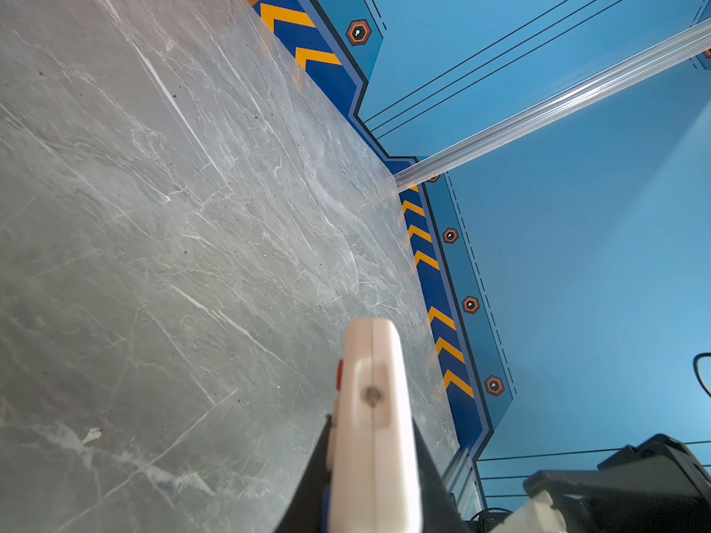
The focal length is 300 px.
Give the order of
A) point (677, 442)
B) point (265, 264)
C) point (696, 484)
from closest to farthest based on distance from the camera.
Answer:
point (696, 484)
point (677, 442)
point (265, 264)

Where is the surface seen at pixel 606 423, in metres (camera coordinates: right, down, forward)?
(0.543, 0.316, 0.622)

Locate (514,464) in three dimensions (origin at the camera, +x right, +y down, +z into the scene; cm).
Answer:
(38.1, 43.9, 69.9)

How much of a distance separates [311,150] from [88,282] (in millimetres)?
360

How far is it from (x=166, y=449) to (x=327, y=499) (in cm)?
18.0

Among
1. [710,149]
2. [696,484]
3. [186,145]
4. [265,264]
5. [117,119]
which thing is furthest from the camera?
[710,149]

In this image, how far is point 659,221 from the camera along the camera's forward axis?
628 millimetres

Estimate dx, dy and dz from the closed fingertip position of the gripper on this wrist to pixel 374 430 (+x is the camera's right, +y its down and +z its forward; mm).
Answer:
(0, -20, -37)

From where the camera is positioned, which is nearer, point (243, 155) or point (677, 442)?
point (677, 442)

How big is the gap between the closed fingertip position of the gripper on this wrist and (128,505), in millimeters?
165

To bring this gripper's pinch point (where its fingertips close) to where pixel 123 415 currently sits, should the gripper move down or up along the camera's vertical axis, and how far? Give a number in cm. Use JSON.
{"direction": "down", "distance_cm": 3.1}

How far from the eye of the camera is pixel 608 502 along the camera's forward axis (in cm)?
14.8

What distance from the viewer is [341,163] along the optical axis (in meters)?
0.572

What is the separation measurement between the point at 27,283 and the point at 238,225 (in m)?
0.153

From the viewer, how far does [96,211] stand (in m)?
0.197

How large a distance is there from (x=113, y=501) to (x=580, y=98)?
1.040m

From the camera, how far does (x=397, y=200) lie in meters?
0.848

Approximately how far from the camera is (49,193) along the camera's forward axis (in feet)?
0.590

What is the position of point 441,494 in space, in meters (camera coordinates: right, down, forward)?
(0.019, 0.047, 0.066)

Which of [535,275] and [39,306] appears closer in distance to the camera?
[39,306]

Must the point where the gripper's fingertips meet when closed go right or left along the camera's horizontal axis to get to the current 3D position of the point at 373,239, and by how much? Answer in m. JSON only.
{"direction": "right", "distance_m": 0.032}

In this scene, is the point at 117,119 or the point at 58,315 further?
the point at 117,119

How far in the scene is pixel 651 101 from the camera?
673 mm

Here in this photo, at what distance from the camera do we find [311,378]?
0.324m

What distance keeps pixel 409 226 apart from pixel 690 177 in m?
0.654

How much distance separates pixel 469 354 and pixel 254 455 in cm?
67.4

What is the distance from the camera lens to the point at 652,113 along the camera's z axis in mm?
668
